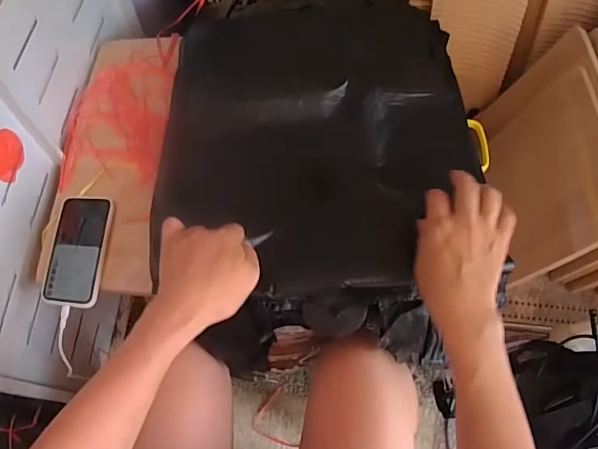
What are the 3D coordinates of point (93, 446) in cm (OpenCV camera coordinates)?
(-15.3, 17.8, 34.9)

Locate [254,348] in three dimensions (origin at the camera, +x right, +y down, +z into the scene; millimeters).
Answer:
(-45, 134, 536)

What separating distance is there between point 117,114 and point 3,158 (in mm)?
199

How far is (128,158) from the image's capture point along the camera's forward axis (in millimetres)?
663

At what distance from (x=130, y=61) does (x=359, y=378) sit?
0.58 m

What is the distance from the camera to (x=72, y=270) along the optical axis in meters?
0.59

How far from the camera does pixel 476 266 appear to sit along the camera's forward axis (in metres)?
0.42

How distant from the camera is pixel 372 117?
59.5 cm

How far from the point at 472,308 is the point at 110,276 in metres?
0.42

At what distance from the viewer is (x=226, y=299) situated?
428 mm

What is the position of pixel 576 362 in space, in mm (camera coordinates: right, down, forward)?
(412, 202, 643)

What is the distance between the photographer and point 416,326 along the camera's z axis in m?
0.53

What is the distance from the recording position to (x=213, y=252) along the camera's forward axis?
1.454 feet

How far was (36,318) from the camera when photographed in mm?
663

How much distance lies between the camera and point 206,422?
0.51 m
